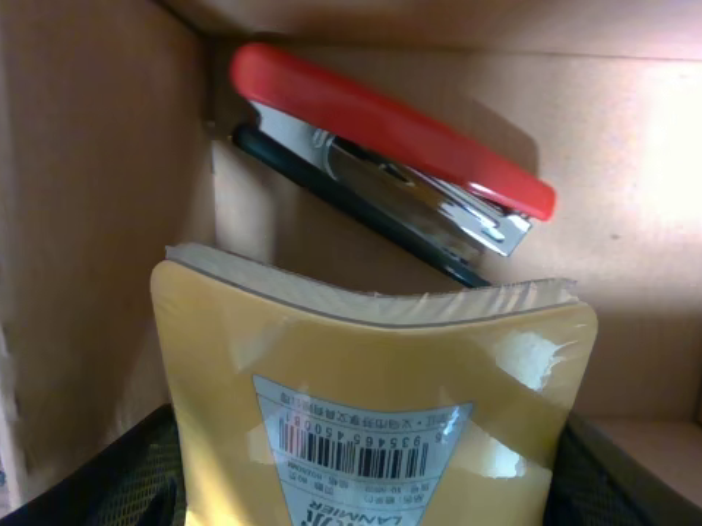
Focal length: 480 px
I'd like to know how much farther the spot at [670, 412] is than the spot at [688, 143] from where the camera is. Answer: 2.3 cm
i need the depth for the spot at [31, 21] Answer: 7.0 cm
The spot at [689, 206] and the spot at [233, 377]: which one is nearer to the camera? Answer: the spot at [233, 377]
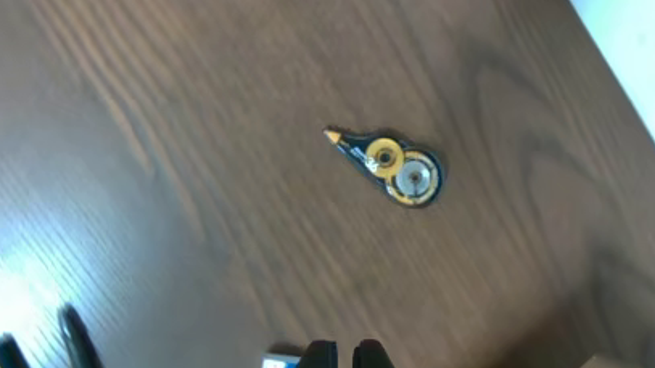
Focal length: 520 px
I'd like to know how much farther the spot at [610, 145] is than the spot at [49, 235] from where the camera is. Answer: 7.9 cm
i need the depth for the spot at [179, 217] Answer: 37.0 cm
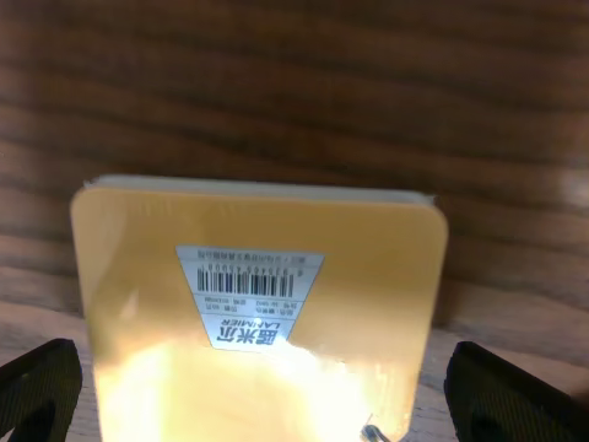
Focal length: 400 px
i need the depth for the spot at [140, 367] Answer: 9.4 cm
